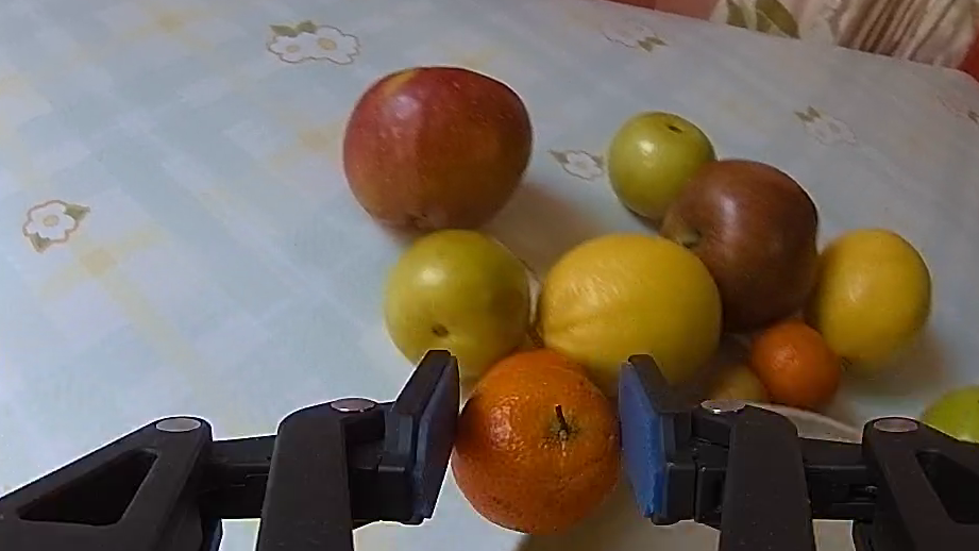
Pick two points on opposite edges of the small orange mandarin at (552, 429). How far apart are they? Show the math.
Real size ~ 3.4 cm
Edges: (473, 509), (597, 385)
Size in the image = sqrt((597 - 473)**2 + (509 - 385)**2) = 175 px
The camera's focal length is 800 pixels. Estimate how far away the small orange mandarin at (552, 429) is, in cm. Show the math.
Distance from the camera = focal length * real size / size in the image = 800 * 3.4 / 175 = 15.5 cm
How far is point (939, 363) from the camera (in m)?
0.338
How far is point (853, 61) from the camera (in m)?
0.580
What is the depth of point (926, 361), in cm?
33.5
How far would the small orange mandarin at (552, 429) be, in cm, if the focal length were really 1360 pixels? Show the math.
Distance from the camera = focal length * real size / size in the image = 1360 * 3.4 / 175 = 26.4 cm
